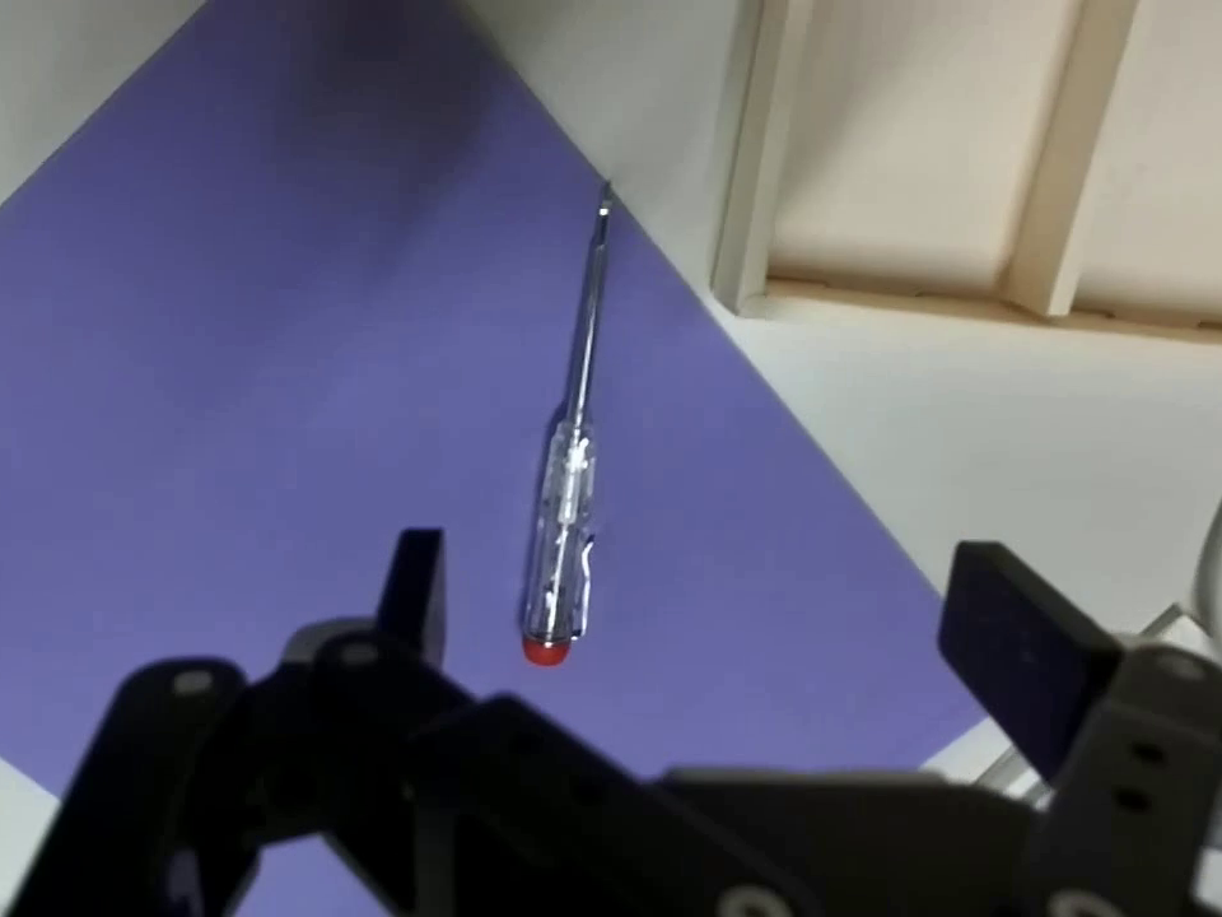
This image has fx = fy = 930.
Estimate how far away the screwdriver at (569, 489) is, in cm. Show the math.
Physical size ≈ 14.5 cm
Edge pixels: (547, 665), (608, 182)
Apparent size = √((608 − 547)² + (665 − 182)²) = 487 px
Depth = focal length × physical size / apparent size = 930 × 14.5 / 487 = 27.7 cm
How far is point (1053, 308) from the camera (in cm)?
25.0
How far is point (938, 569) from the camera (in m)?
0.305
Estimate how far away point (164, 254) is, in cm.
25.3
